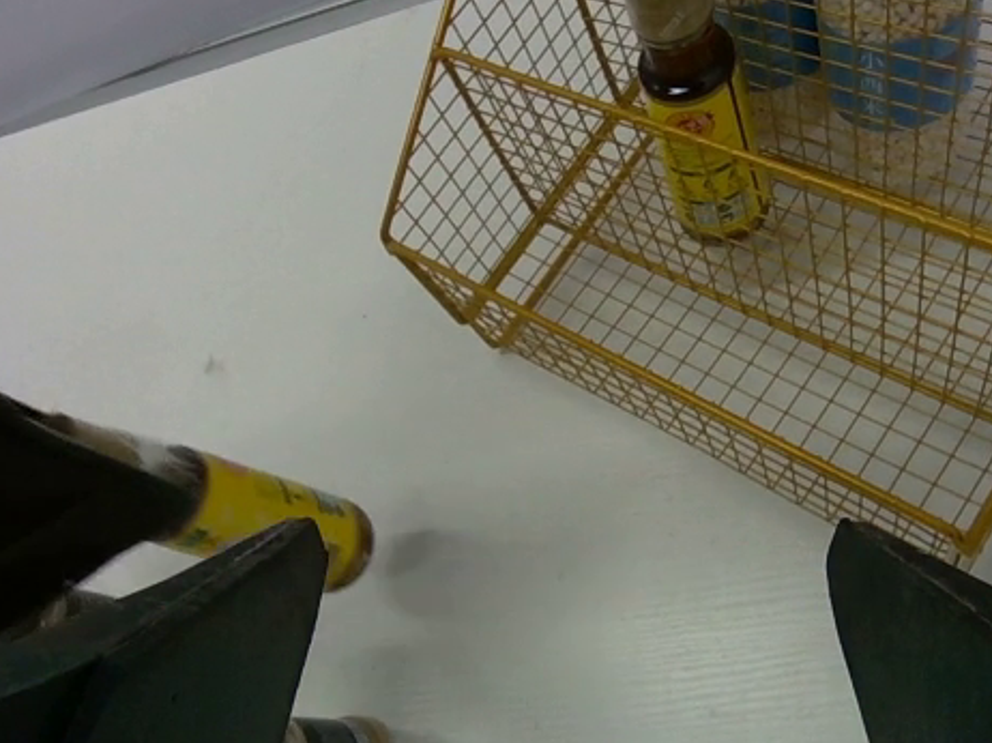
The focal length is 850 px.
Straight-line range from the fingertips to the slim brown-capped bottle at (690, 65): 20.8 cm.
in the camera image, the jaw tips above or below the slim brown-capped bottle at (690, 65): Below.
